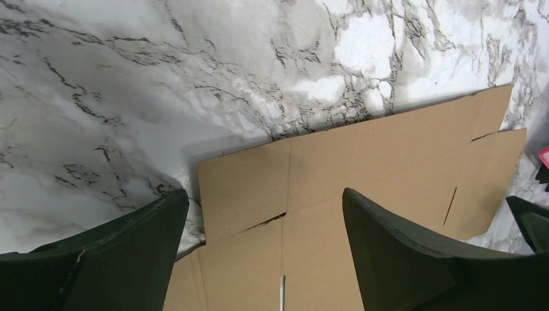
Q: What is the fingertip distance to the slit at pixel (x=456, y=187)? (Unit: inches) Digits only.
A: 12
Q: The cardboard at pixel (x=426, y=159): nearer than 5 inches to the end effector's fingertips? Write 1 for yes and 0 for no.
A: 0
